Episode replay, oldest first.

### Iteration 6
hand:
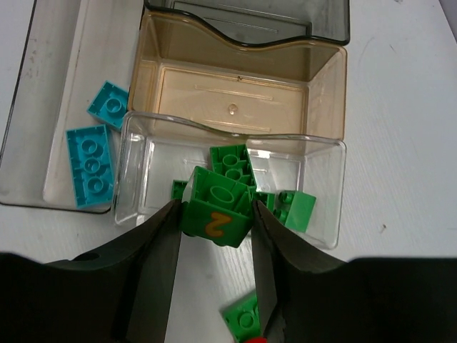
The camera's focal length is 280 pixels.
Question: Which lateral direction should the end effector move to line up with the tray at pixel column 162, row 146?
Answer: Left.

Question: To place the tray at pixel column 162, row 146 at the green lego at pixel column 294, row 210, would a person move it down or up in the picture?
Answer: Down.

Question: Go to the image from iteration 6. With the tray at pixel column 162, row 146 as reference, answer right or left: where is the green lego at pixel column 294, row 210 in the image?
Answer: Right.


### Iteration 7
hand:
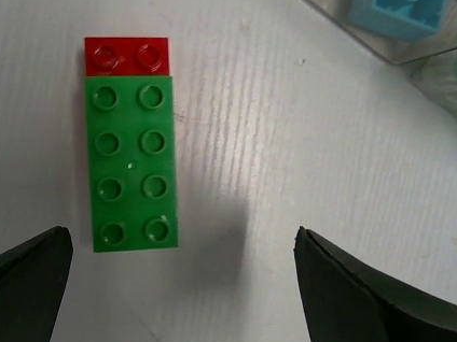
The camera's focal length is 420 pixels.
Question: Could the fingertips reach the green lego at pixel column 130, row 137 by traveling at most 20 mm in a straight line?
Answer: No.

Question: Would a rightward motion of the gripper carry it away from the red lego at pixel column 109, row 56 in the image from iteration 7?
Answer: Yes.

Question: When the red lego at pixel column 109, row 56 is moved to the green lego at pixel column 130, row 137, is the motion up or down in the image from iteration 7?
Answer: Down.

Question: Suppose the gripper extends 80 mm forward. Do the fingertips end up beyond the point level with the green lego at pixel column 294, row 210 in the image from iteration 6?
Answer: Yes.

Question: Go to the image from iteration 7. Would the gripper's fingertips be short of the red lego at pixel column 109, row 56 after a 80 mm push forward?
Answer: No.

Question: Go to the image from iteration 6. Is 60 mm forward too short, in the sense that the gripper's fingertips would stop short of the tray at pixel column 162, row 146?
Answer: Yes.

